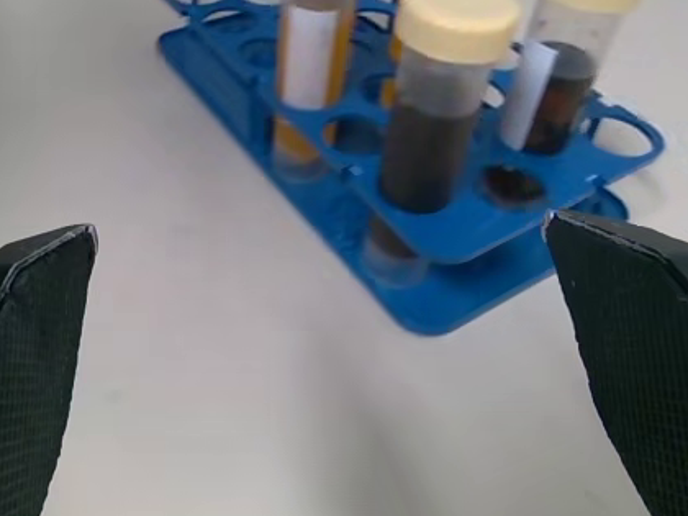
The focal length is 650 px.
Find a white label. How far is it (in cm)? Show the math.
Position in the image: (538, 56)
Opposite edges: (507, 144), (543, 44)
Size in pixels = √((543 - 507)² + (144 - 44)²) = 106 px
Real size ≈ 4.2 cm
Depth = focal length · real size / size in pixels = 650 · 4.2 / 106 = 25.8 cm
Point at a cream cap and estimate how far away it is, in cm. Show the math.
Position in the image: (454, 18)
Opposite edges: (400, 9), (514, 30)
Size in pixels = √((514 - 400)² + (30 - 9)²) = 116 px
Real size ≈ 3.2 cm
Depth = focal length · real size / size in pixels = 650 · 3.2 / 116 = 17.9 cm
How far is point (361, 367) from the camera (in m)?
0.233
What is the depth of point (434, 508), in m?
0.193
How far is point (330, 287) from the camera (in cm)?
26.1
